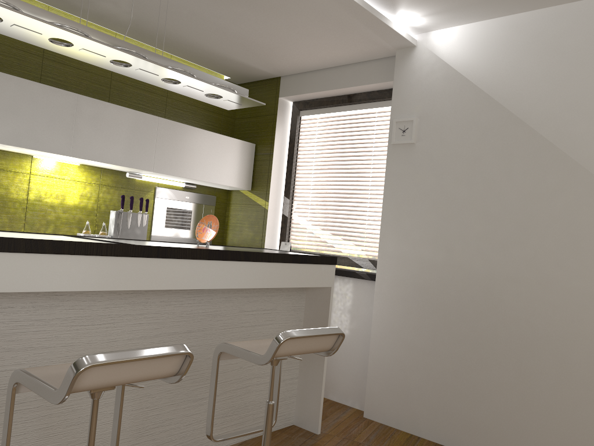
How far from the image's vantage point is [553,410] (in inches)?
114

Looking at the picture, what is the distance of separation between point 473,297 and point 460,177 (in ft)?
2.54

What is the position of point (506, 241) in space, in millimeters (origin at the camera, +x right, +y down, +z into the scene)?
(1277, 115, 3141)

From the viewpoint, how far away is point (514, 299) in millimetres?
3082

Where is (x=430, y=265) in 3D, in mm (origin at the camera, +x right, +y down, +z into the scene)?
(893, 286, 3451)

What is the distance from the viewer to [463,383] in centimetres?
324

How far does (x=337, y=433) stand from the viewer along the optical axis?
3.32 metres

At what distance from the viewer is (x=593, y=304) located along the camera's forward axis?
9.23 ft

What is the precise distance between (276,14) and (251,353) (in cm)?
226

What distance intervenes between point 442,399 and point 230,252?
69.4 inches

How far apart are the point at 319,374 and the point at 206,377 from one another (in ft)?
2.66

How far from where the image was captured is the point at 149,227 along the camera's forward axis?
171 inches

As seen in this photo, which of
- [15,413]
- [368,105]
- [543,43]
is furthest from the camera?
[368,105]

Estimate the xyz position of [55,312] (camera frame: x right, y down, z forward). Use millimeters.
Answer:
(-1019, 376, 2169)

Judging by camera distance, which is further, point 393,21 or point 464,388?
point 393,21

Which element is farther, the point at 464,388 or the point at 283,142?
the point at 283,142

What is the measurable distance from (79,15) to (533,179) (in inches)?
129

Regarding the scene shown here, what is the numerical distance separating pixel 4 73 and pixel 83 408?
2105 millimetres

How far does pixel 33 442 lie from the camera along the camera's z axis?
2.13 meters

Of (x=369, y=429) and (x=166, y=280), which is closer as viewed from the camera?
(x=166, y=280)

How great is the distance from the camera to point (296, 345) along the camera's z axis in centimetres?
213

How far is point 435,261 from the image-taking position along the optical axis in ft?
11.2

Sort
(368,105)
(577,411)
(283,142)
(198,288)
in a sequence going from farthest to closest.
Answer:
(283,142), (368,105), (577,411), (198,288)
